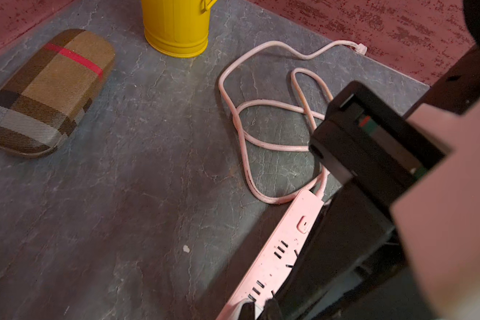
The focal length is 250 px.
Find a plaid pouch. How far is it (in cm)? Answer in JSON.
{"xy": [29, 118], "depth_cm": 22.5}
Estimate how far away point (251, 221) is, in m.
0.269
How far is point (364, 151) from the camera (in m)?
0.088
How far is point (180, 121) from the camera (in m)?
0.307
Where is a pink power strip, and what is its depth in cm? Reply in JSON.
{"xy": [270, 270], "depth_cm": 22.1}
